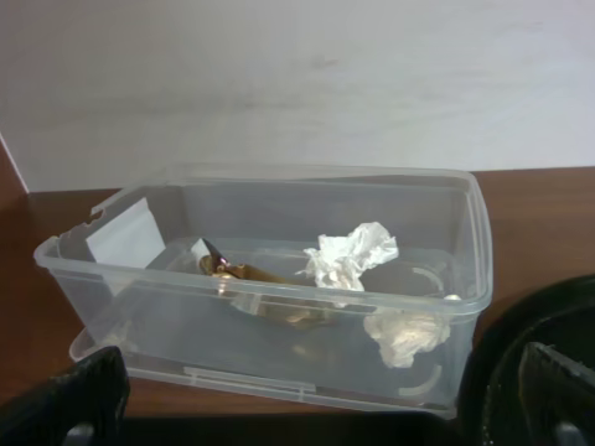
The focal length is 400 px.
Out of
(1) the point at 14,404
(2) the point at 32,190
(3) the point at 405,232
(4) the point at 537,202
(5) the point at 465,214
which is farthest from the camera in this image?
(2) the point at 32,190

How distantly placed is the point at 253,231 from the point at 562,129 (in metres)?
0.459

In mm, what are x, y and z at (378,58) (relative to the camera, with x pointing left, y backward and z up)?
(-110, -535, 221)

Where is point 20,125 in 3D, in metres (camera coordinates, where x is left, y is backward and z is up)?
(0.433, -0.658, 0.153)

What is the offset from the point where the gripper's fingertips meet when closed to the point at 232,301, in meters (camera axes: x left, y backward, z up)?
(0.046, -0.161, -0.015)

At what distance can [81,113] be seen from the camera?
63.5cm

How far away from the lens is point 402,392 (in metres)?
0.265

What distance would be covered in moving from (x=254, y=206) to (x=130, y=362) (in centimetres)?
18.1

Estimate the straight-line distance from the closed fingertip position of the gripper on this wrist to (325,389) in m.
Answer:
0.207

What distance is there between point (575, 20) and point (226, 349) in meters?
0.563

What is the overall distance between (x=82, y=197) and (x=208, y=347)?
0.486m

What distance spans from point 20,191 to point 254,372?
62.5cm

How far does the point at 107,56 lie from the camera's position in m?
0.588

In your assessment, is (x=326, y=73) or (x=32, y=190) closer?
(x=326, y=73)

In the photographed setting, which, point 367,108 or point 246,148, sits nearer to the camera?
point 367,108

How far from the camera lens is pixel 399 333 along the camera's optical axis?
0.236m

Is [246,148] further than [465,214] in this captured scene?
Yes

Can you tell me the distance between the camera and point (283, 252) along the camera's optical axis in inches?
17.27

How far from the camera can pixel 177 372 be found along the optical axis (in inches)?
12.44

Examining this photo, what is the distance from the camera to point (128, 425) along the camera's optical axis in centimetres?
28.3

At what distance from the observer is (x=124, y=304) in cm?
29.7

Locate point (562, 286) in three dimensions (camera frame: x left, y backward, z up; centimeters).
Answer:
(-22.3, -32.2, -5.4)

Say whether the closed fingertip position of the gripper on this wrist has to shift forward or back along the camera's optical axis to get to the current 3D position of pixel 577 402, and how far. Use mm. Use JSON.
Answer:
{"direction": "back", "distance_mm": 24}

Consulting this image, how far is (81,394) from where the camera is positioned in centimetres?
8.1

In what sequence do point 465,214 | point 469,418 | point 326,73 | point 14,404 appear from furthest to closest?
point 326,73 > point 465,214 > point 469,418 > point 14,404

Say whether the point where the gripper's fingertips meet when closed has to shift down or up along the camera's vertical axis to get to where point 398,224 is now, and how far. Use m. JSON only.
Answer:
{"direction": "up", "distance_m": 0.032}

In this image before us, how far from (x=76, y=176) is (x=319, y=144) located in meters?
0.409
